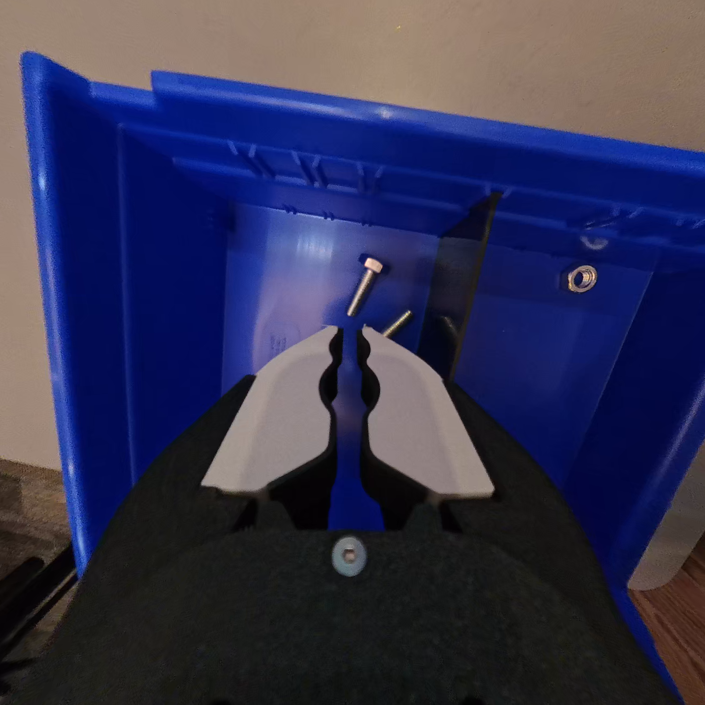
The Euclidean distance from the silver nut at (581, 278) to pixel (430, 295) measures 3.7 in.
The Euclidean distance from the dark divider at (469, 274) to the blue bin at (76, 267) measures 5.7 in.
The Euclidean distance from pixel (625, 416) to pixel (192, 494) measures 9.4 in.
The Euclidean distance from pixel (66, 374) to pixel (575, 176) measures 7.3 in.
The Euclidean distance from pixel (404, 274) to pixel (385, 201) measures 2.3 in.
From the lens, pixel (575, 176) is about 3.6 in away.
